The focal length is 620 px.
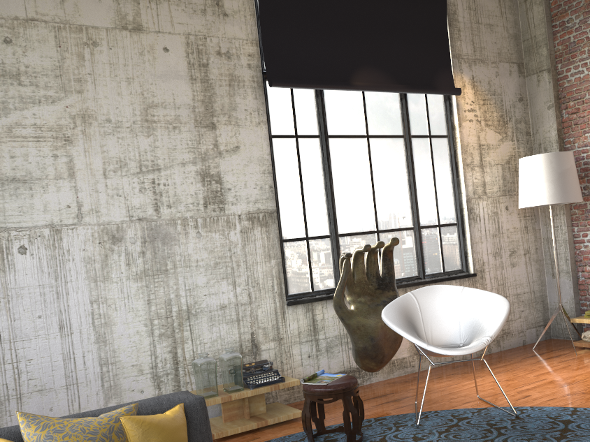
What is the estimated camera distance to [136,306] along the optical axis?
526cm

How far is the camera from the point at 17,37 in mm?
5016

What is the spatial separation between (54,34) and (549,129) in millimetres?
5686

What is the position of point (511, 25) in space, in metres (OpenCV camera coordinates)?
(2.72, -2.45, 7.86)

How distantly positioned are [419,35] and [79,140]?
13.0 ft

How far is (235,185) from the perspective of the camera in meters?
5.82

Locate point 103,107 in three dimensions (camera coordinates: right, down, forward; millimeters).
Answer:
(-1604, -953, 5289)

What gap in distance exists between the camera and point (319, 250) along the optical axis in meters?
6.32

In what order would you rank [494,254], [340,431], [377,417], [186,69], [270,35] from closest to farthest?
[340,431] < [377,417] < [186,69] < [270,35] < [494,254]

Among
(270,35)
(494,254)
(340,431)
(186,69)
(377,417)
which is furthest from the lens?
(494,254)

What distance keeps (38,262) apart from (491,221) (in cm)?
505

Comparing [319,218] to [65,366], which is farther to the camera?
[319,218]

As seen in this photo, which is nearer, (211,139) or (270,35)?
(211,139)

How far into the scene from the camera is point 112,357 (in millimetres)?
5126

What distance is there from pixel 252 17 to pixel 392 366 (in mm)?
3818

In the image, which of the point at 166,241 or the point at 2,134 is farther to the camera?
the point at 166,241

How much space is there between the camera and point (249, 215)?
19.2 feet

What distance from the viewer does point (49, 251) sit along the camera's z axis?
4.97 metres

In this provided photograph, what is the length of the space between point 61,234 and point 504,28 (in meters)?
5.84

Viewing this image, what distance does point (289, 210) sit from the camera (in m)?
6.19

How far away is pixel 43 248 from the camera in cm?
495

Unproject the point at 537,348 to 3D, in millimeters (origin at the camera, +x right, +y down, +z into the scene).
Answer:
(2876, 1513, 7216)

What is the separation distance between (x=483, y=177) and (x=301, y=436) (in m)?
4.07
